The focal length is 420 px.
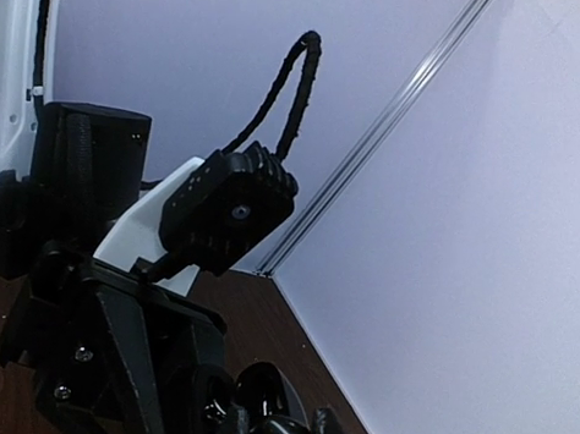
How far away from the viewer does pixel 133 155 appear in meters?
0.219

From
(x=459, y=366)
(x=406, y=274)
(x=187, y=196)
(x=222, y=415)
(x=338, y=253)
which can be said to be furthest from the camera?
(x=338, y=253)

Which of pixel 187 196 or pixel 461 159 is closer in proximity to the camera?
pixel 187 196

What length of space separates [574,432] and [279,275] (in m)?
0.732

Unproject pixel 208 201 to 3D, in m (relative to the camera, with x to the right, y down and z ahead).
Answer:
(-0.030, -0.006, 0.150)

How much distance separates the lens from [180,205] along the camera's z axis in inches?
6.06

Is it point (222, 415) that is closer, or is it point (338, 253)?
point (222, 415)

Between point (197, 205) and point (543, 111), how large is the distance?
0.761 metres

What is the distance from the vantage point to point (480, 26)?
80.4cm

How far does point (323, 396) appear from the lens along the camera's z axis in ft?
2.352

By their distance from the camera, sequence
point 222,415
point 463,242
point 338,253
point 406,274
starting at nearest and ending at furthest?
point 222,415
point 463,242
point 406,274
point 338,253

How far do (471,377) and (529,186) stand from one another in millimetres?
353

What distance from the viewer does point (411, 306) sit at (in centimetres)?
76.1

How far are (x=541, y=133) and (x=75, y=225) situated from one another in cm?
76.3

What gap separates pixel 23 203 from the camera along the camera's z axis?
0.221 metres

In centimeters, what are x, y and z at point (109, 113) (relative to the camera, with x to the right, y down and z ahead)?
(-9.8, -5.6, 20.7)

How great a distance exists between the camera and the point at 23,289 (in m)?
0.145

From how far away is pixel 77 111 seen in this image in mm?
199

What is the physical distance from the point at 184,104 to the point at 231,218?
0.552 meters

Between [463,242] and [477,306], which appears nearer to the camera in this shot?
[477,306]

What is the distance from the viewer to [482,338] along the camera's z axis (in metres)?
0.655

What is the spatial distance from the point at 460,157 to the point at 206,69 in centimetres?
51.0

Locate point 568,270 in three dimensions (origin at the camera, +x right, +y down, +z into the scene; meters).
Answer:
(0.465, 0.092, 0.584)
